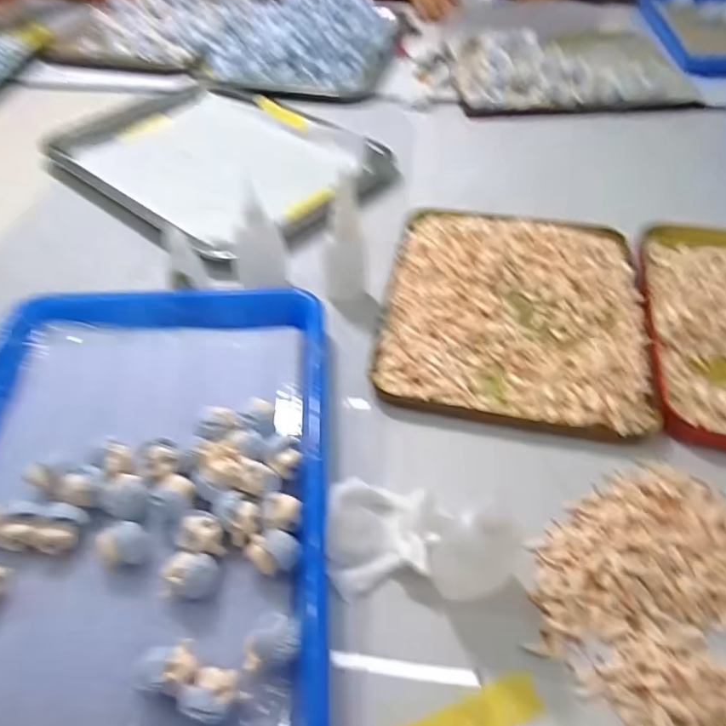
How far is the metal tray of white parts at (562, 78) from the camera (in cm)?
70.6
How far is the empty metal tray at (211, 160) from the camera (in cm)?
59.0
